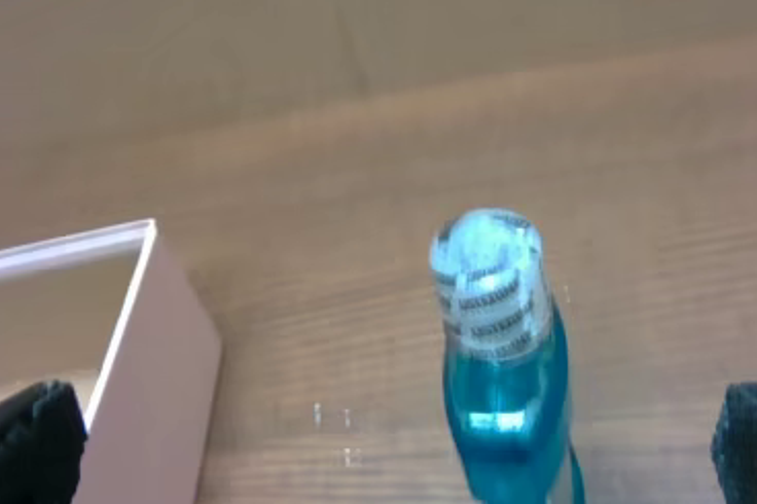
**I need to center on the teal mouthwash bottle. Shift left or right?
A. left
B. right**
B

**Report the depth value at the teal mouthwash bottle.
A. 4 in
B. 7 in**
B

